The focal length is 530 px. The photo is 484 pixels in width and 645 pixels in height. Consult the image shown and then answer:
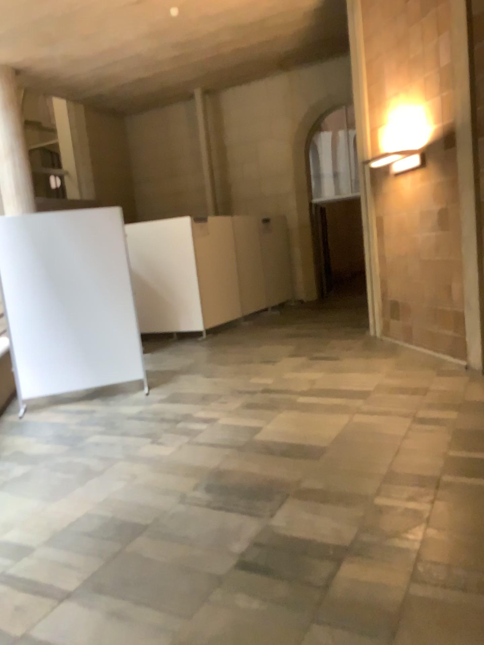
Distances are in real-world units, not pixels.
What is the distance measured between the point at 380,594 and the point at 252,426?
2124 millimetres

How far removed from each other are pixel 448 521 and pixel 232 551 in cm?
107

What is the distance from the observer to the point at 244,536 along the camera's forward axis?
2.62m

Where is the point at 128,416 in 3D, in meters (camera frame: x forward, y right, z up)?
(4.76, -1.03, -0.86)

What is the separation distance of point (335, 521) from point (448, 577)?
631 mm

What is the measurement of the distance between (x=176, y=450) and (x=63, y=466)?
0.81 meters

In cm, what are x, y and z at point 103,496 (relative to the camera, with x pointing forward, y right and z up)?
(322, -86, -108)

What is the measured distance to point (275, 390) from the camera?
4953mm

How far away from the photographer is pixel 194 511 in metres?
2.93

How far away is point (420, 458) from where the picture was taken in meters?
3.30

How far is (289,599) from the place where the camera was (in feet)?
7.03

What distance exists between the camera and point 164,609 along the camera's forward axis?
2154 mm

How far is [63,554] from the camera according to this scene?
8.65 ft

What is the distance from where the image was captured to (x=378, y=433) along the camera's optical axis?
12.4ft

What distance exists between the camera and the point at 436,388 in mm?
4574

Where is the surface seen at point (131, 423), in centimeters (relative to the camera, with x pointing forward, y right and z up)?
(454, -97, -89)
